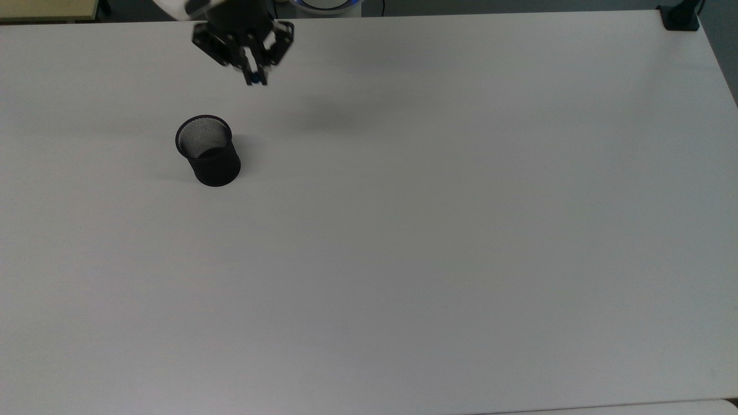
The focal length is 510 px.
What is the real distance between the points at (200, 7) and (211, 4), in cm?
1.2
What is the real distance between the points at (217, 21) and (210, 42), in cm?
7.6
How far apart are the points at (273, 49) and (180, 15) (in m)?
0.18
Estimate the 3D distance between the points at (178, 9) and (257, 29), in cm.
13.0
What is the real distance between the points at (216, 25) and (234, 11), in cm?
3.8
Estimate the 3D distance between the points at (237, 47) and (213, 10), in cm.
8.1
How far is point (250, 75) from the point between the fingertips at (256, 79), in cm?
1.0
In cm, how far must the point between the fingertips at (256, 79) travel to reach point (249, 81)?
1.6
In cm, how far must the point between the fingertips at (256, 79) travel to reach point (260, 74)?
2.7
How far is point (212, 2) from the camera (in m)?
0.55
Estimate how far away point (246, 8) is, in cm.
58.9
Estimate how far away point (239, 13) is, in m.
0.59
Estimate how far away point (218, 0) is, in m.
0.55
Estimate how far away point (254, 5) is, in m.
0.59
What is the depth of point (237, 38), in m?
0.66
